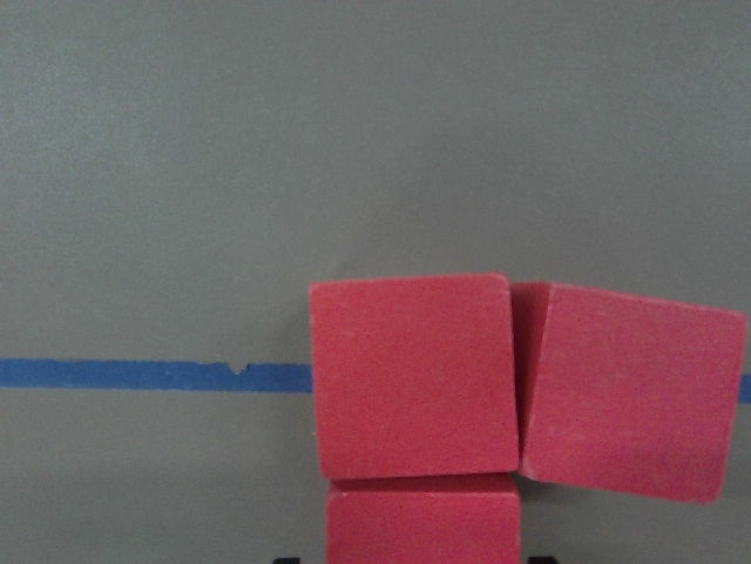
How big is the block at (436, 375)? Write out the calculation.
True size: about 5.2 cm
Opposite edges: (313, 382), (513, 371)
Apparent size = sqrt((513 - 313)^2 + (382 - 371)^2) = 200 px
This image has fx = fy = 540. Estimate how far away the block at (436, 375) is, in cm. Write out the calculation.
Distance from the camera = focal length * true size / apparent size = 540 * 5.2 / 200 = 14.0 cm
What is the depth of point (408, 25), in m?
0.19
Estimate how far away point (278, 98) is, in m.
0.19
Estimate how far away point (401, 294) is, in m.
0.14
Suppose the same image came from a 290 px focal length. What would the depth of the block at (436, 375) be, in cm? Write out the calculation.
Distance from the camera = focal length * true size / apparent size = 290 * 5.2 / 200 = 7.5 cm
